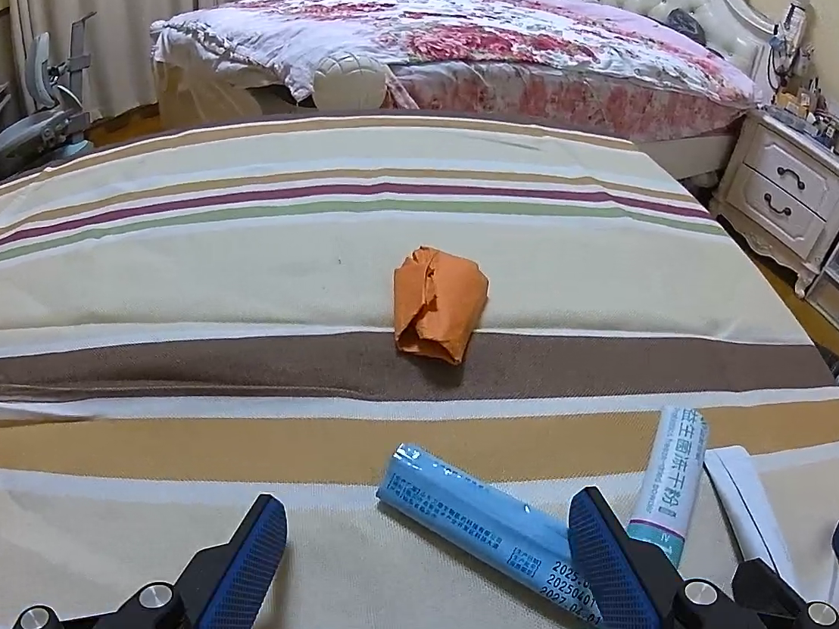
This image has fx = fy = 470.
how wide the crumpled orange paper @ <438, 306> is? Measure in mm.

Approximately 34 millimeters.

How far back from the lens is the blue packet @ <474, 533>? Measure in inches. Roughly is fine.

It's 5 inches away.

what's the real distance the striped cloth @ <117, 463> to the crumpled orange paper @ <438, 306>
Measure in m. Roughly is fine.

Just about 0.12 meters.

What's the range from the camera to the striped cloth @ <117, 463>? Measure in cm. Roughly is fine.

Its depth is about 13 centimeters.

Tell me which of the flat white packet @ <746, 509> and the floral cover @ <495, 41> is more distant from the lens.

The more distant is the floral cover.

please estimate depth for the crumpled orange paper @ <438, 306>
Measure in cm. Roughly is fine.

It's about 16 centimeters away.

